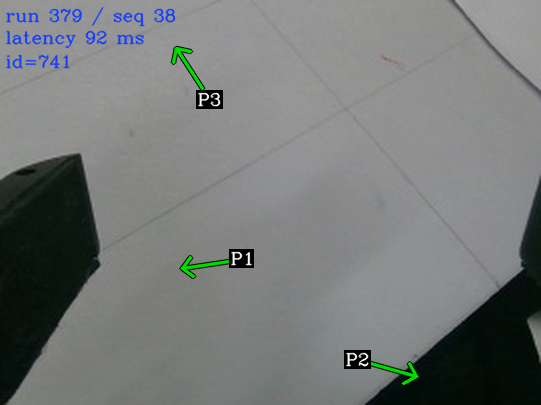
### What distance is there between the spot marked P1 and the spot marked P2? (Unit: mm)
Around 102 millimeters.

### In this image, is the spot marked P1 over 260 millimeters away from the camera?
No

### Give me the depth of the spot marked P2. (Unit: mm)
I'd say 167 millimeters.

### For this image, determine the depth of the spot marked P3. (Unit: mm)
That's 220 millimeters.

